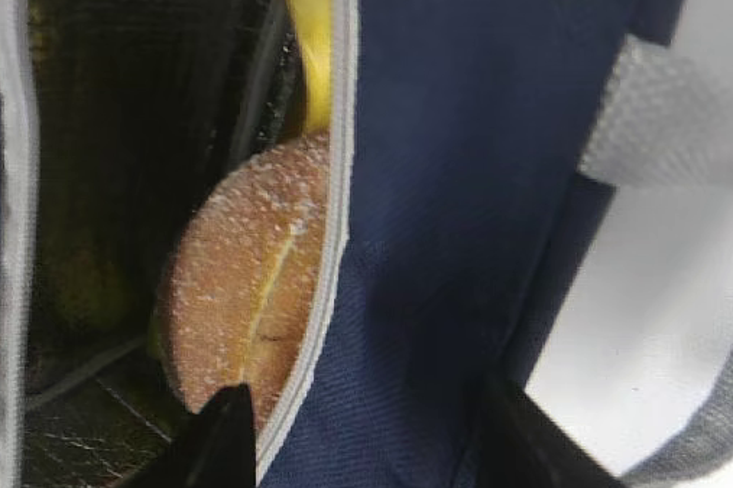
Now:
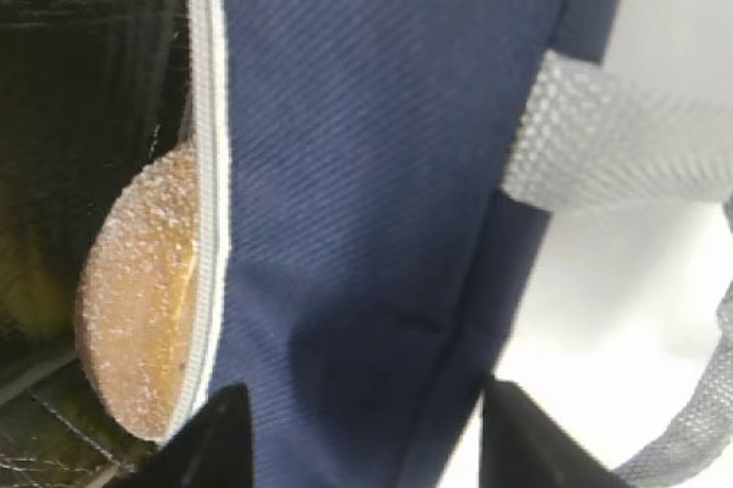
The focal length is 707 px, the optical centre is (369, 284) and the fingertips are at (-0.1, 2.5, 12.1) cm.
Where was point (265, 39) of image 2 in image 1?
[388, 37]
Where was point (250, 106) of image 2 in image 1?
[373, 100]
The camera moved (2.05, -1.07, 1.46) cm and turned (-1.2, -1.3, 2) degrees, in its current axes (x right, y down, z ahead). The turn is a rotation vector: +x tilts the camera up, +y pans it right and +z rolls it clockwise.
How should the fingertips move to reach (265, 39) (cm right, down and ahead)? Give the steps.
Match in image 1: (388, 37)
Lens distortion: small
Corrected for the turn = (388, 37) rotated by (1.2, 1.3, -2) degrees = (395, 19)
Parallax in x = 395 - 265 = 130 px
Pixels from centre = 395 - 369 = 26 px
Depth = (focal length * move right - pixels from centre * move ahead) / parallax = (707 * 2.05 - 26 * 1.46) / 130 = (1449.35 - 37.96) / 130 = 1411.39 / 130 = 10.9 cm
Right of the camera = (x - centre x) * depth / focal length = (265 - 369) * 10.9 / 707 = -1.6 cm
Down from the camera = (y - centre y) * depth / focal length = (39 - 284) * 10.9 / 707 = -3.8 cm
Offset = (right, down, depth) - fingertips = (-1.6, -3.8, 10.9) - (-0.1, 2.5, 12.1) = (-1.5, -6.3, -1.2) cm
Between the fingers? no
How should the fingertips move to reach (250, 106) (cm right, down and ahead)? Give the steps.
Match in image 1: (373, 100)
Lens distortion: small
Corrected for the turn = (373, 100) rotated by (1.2, 1.3, -2) degrees = (382, 84)
Parallax in x = 382 - 250 = 132 px
Pixels from centre = 382 - 369 = 13 px
Depth = (focal length * move right - pixels from centre * move ahead) / parallax = (707 * 2.05 - 13 * 1.46) / 132 = (1449.35 - 18.98) / 132 = 1430.37 / 132 = 10.8 cm
Right of the camera = (x - centre x) * depth / focal length = (250 - 369) * 10.8 / 707 = -1.8 cm
Down from the camera = (y - centre y) * depth / focal length = (106 - 284) * 10.8 / 707 = -2.7 cm
Offset = (right, down, depth) - fingertips = (-1.8, -2.7, 10.8) - (-0.1, 2.5, 12.1) = (-1.7, -5.2, -1.3) cm
Between the fingers? no
